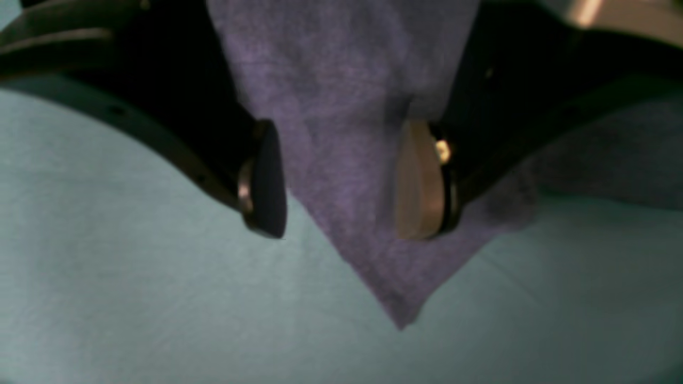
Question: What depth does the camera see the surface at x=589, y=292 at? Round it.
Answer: 25 centimetres

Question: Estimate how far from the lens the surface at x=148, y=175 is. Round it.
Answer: 19 centimetres

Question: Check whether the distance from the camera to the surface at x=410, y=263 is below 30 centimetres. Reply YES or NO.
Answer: YES

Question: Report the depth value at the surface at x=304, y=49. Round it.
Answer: 21 centimetres

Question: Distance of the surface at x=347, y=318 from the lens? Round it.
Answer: 22 centimetres

